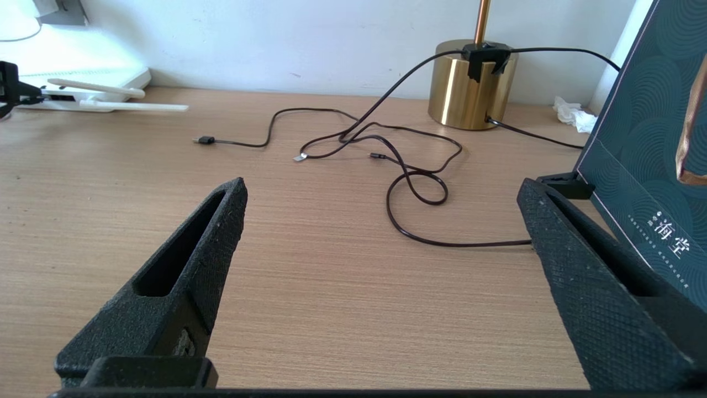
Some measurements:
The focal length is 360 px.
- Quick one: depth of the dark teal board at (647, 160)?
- ~33.8 centimetres.
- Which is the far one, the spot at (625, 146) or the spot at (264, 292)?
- The spot at (625, 146).
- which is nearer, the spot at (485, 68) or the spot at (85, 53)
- The spot at (485, 68).
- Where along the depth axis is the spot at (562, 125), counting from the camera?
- ~55.6 centimetres.
